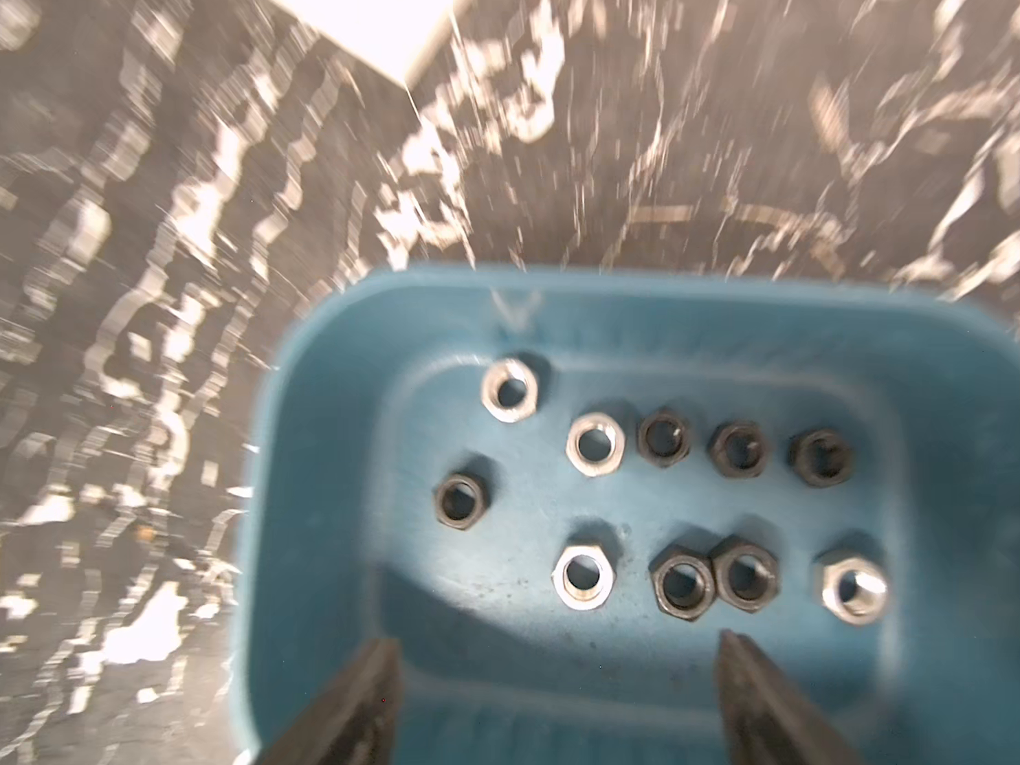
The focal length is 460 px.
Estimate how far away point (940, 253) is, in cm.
20.0
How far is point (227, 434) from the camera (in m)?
0.215
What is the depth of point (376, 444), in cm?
19.9
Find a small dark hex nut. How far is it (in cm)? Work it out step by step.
Pixel: (733, 549)
Opposite edges: (712, 562), (779, 590)
Span in pixels = sqrt((779 - 712)^2 + (590 - 562)^2) = 73 px
Actual span ≈ 2.8 cm
Distance from the camera = focal length * actual span / span in pixels = 460 * 2.8 / 73 = 17.6 cm
